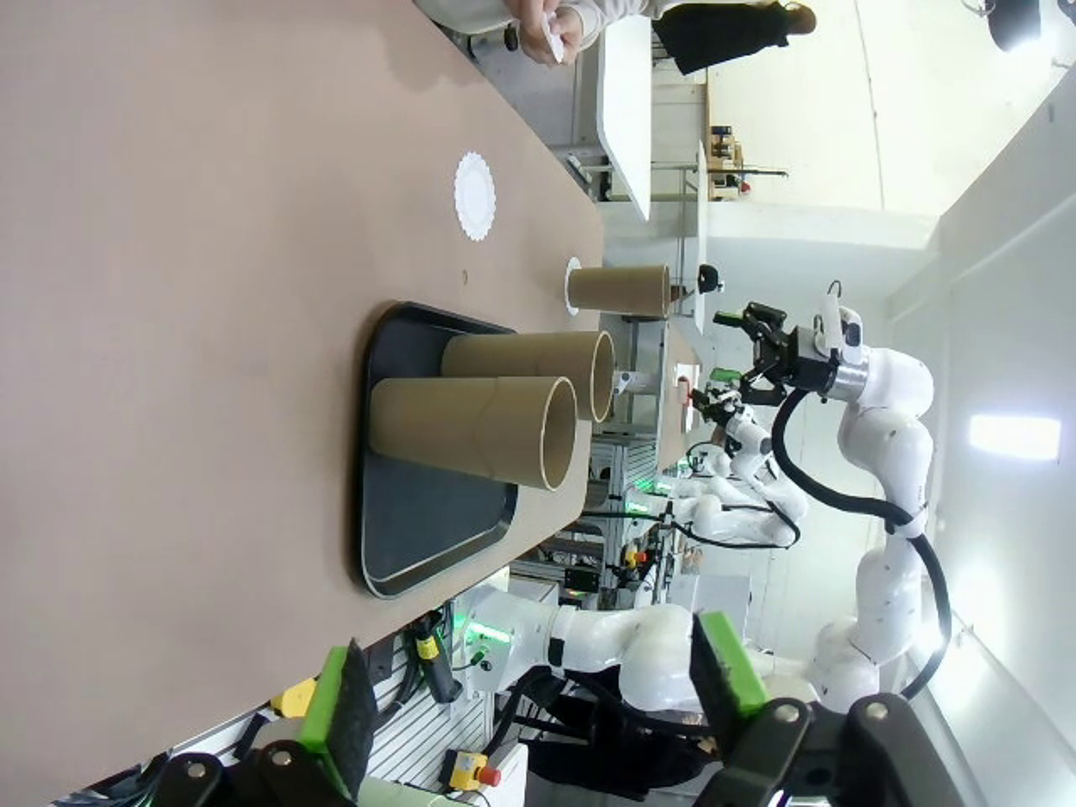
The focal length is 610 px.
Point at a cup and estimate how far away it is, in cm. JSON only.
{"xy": [506, 429], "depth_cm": 42.7}
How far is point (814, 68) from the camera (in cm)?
348.0
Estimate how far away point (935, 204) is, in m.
3.263
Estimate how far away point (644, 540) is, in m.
2.732
